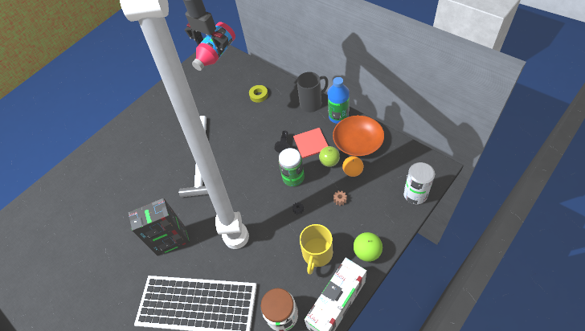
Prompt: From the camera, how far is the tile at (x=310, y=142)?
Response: 132 cm

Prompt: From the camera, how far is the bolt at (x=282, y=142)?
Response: 128 cm

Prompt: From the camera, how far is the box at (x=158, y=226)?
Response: 106 cm

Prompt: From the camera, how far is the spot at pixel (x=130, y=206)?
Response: 127 cm

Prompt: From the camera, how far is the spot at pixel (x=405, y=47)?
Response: 127 cm

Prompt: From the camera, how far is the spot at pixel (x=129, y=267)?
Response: 116 cm

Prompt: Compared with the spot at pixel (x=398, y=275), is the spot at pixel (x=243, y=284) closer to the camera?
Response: Yep

